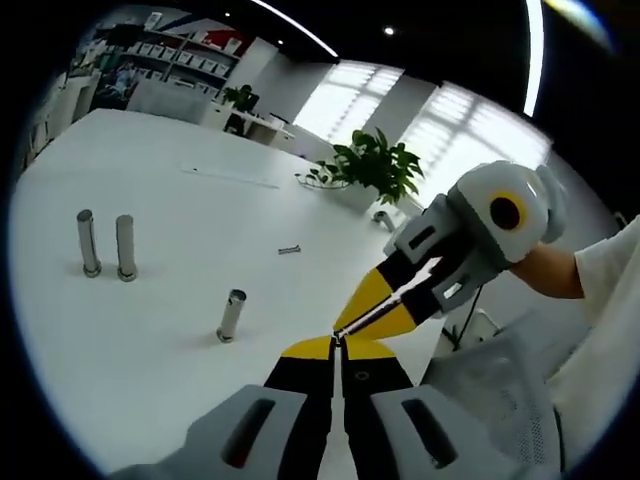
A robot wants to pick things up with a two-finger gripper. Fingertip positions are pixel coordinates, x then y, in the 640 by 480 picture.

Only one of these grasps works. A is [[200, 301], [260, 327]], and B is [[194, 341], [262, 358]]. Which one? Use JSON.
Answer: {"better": "A", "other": "misses"}

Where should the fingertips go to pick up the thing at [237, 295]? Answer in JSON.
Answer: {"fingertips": [[206, 324], [252, 309]]}

